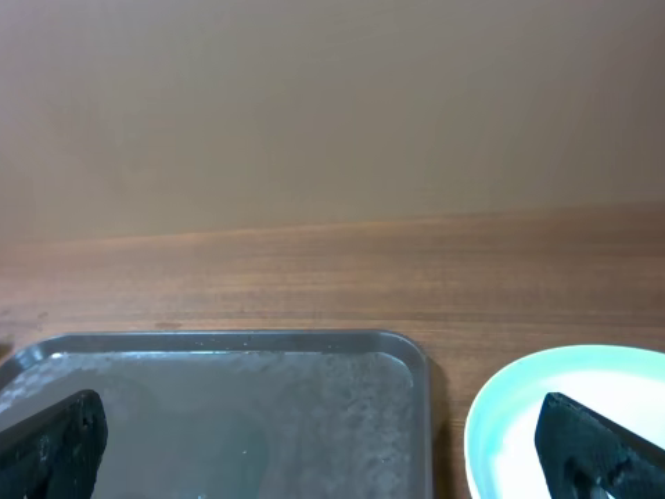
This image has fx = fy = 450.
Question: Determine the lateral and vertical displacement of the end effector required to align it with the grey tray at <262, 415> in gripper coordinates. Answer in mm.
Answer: 45 millimetres to the left, 180 millimetres down

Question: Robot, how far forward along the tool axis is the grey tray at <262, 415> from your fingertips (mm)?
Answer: 179 millimetres

